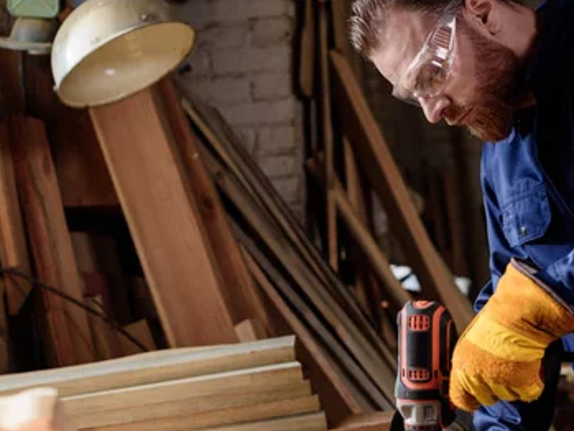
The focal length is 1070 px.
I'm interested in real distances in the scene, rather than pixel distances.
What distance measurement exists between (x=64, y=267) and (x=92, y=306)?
17 centimetres

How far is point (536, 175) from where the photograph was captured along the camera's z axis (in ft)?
7.11

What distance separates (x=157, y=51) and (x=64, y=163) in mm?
1139

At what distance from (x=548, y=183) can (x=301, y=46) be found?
3228mm

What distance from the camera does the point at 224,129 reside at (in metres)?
4.83

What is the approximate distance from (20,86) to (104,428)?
147 centimetres

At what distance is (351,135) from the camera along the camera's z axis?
17.6 ft

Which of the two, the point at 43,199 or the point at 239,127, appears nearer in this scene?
the point at 43,199

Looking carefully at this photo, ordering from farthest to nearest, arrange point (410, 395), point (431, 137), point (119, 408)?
point (431, 137) > point (119, 408) > point (410, 395)

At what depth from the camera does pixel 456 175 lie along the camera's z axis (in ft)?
31.3

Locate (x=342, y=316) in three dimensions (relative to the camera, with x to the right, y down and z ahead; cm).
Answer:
(23, 42, 441)

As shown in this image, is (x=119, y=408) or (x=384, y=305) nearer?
(x=119, y=408)

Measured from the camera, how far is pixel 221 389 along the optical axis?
3.07 meters

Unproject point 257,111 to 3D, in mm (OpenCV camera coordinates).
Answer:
(-143, -510, 5242)

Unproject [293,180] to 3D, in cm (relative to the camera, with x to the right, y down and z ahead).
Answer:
(3, -17, 519)

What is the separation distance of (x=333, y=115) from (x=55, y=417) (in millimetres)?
4408

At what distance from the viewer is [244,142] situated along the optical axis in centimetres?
525

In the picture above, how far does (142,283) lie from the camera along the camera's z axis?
14.1ft

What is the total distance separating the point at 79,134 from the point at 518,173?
2.21 m

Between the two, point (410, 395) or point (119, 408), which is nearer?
point (410, 395)

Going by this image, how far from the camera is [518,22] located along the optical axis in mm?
2174

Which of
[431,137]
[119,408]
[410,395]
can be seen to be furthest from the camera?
[431,137]

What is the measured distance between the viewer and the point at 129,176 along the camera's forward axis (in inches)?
147
